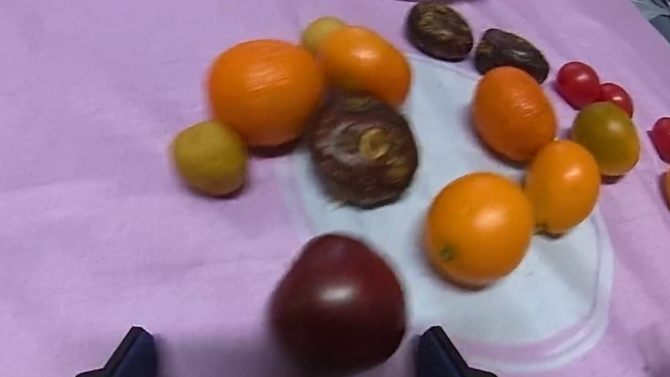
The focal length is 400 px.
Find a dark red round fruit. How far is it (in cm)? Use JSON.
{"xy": [340, 305], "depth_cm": 9.4}
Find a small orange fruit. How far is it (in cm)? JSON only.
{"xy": [480, 217], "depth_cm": 11.1}
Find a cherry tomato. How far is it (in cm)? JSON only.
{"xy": [577, 83], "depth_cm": 17.8}
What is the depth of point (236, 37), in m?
0.196
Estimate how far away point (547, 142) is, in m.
0.146
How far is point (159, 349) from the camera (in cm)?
11.8
